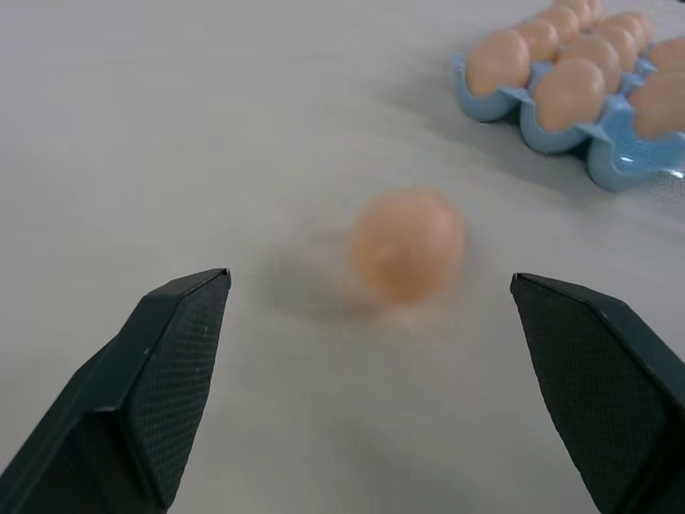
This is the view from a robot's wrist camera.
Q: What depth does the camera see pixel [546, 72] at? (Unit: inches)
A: 9.8 inches.
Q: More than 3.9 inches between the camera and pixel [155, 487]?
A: No.
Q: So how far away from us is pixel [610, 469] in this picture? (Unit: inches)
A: 2.6 inches.
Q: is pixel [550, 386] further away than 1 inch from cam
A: Yes.
